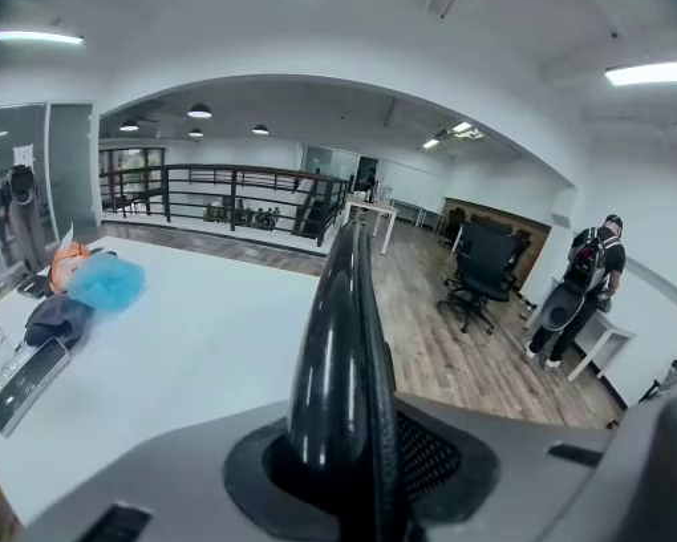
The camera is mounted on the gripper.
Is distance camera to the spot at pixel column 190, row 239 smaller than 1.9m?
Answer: nope
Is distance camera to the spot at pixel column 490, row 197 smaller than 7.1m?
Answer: yep
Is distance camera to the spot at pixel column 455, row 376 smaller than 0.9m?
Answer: nope
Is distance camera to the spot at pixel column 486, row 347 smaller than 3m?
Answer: yep
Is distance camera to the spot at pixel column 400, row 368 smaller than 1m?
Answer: nope
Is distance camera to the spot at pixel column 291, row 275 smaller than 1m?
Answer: yep
